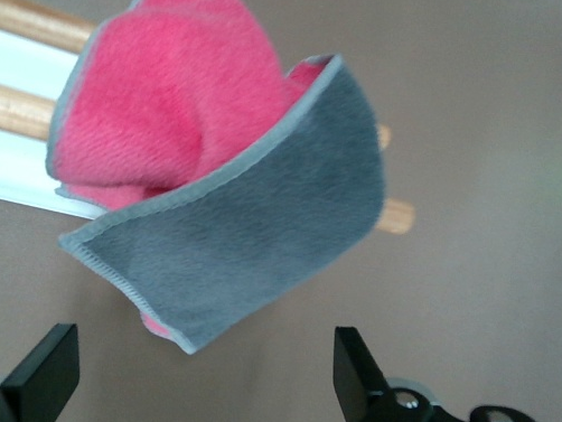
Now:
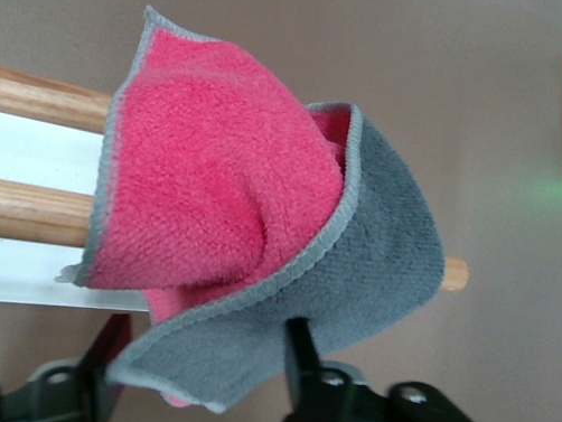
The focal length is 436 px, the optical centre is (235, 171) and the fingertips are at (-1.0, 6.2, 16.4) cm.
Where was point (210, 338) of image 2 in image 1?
[157, 241]
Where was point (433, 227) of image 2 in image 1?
[380, 166]
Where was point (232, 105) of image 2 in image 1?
[196, 39]
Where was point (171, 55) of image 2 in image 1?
out of view
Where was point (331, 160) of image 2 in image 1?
[282, 94]
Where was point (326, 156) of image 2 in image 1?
[277, 90]
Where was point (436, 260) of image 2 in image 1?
[373, 195]
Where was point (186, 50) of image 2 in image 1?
out of view
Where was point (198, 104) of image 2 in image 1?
[168, 36]
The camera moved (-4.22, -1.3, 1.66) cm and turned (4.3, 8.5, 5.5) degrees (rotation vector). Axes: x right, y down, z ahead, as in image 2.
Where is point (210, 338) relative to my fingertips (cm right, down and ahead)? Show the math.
Same point in image 1: (157, 241)
Lens distortion: small
Corrected for the turn = (157, 241) rotated by (-4.3, -8.5, -5.5) degrees = (95, 289)
Parallax in x = 95 - 210 = -115 px
Pixels from centre = 95 - 235 = -140 px
Depth = (focal length * move right - pixels from centre * move ahead) / parallax = (436 * (-4.22) - (-140) * 1.66) / (-115) = (-1839.92 - (-232.4)) / (-115) = -1607.52 / (-115) = 14.0 cm
Right of the camera = (x - centre x) * depth / focal length = (210 - 235) * 14.0 / 436 = -0.8 cm
Down from the camera = (y - centre y) * depth / focal length = (338 - 171) * 14.0 / 436 = 5.4 cm
From the fingertips = (right, down, depth) - fingertips = (-0.8, 5.4, 14.0) - (-1.0, 6.2, 16.4) = (0.2, -0.8, -2.4) cm
Between the fingers? maybe
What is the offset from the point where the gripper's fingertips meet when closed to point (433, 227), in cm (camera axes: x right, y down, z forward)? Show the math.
Same point in image 1: (380, 166)
Lens distortion: small
Corrected for the turn = (380, 166) rotated by (-4.3, -8.5, -5.5) degrees = (312, 188)
Parallax in x = 312 - 433 = -121 px
Pixels from centre = 312 - 235 = 77 px
Depth = (focal length * move right - pixels from centre * move ahead) / parallax = (436 * (-4.22) - 77 * 1.66) / (-121) = (-1839.92 - 127.82) / (-121) = -1967.74 / (-121) = 16.3 cm
Right of the camera = (x - centre x) * depth / focal length = (433 - 235) * 16.3 / 436 = 7.4 cm
Down from the camera = (y - centre y) * depth / focal length = (227 - 171) * 16.3 / 436 = 2.1 cm
From the fingertips = (right, down, depth) - fingertips = (7.4, 2.1, 16.3) - (-1.0, 6.2, 16.4) = (8.4, -4.1, -0.1) cm
Between the fingers? no
